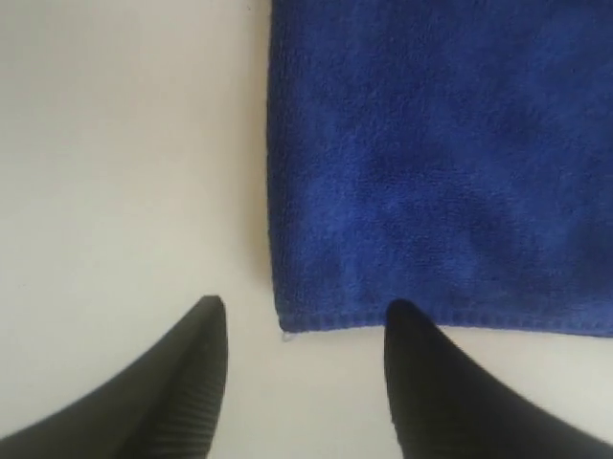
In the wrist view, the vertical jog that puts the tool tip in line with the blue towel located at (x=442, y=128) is 42 millimetres up.
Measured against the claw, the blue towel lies right.
